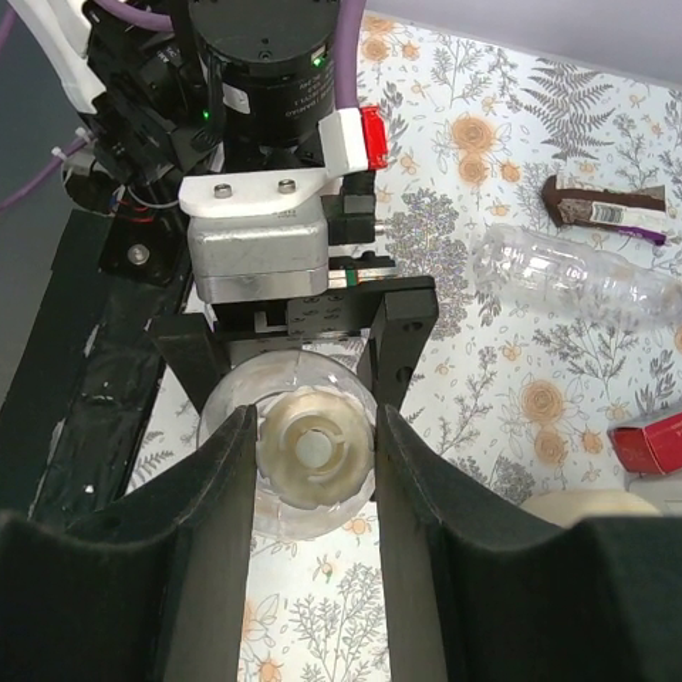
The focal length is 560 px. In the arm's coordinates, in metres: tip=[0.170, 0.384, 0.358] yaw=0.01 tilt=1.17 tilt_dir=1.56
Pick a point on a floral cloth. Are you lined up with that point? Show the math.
Floral cloth: pixel (519, 390)
Spot straight below the gripper: (317, 418)
Gap right in the picture ≈ 0.199 m
Gap up in the picture ≈ 0.085 m
Picture right, in the arm's axes = (cos(yaw), sin(yaw)) = (cos(0.01), sin(0.01)) = (1.000, 0.010)
Picture up, in the arm's axes = (-sin(yaw), cos(yaw)) = (-0.010, 1.000)
Move = gap right · picture right + gap up · picture up = 0.199 · (1.000, 0.010) + 0.085 · (-0.010, 1.000) = (0.198, 0.087) m
Target = tip + move = (0.170, 0.384) + (0.198, 0.087) = (0.368, 0.471) m
Length of the move = √(0.198² + 0.087²) = 0.216 m
Lined up (within 0.02 m)? 0.216 ≥ 0.02, so no
